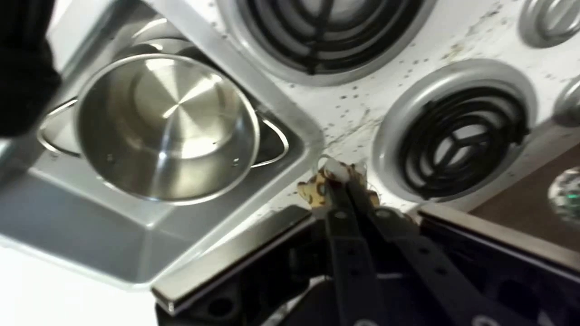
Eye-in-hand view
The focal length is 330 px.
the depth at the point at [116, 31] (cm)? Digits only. 20
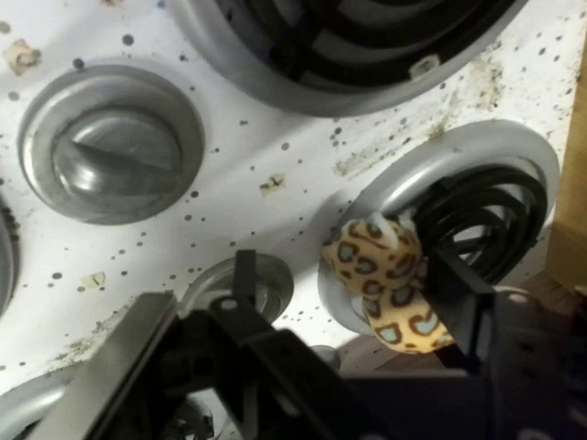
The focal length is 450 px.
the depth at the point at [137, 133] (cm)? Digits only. 13
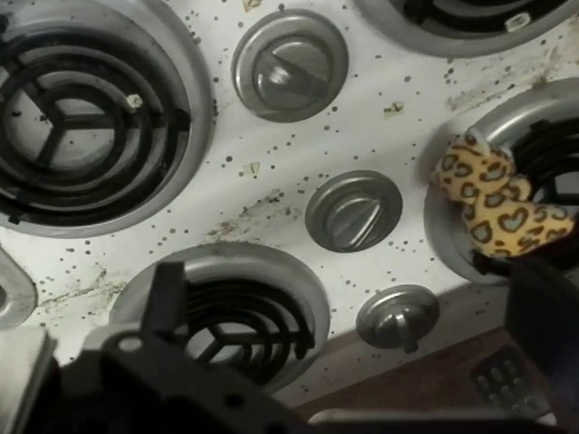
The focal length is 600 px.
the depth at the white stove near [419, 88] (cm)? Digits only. 29
